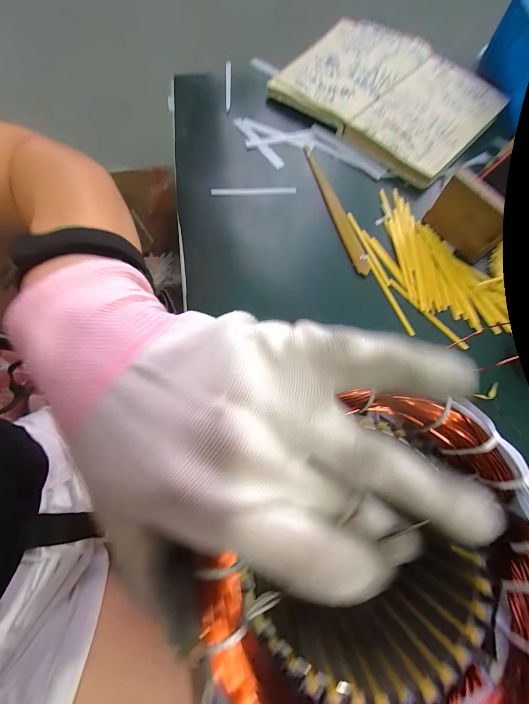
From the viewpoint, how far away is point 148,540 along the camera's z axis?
0.10m

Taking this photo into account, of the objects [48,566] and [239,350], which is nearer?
[239,350]

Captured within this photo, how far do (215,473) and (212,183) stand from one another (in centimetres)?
39.0

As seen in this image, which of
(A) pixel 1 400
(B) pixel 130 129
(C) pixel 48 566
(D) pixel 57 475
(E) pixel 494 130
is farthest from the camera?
(B) pixel 130 129

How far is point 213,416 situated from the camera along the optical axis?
0.291ft

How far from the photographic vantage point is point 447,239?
1.143ft

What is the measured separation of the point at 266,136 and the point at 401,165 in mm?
190

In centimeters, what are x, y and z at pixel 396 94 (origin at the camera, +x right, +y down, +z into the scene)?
(19.2, -37.6, 42.3)

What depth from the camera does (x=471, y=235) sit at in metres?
0.33

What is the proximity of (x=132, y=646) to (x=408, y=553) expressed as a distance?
0.49 meters

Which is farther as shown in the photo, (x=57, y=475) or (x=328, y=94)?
(x=328, y=94)

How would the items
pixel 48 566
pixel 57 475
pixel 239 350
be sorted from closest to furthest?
pixel 239 350
pixel 48 566
pixel 57 475

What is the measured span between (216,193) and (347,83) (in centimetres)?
26.1

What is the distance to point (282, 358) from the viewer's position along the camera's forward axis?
0.325 ft

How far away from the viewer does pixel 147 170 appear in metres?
0.76

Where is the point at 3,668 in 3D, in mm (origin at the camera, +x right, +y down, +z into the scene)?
(-280, 339, 311)

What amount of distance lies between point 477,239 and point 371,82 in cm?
29.3

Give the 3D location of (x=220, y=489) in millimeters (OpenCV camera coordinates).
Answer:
(-13, 40, 84)

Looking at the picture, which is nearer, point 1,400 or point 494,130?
point 494,130

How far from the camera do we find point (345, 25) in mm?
480

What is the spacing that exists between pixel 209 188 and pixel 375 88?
11.37 inches

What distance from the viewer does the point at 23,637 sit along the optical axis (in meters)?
0.33

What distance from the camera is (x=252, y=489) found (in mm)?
87
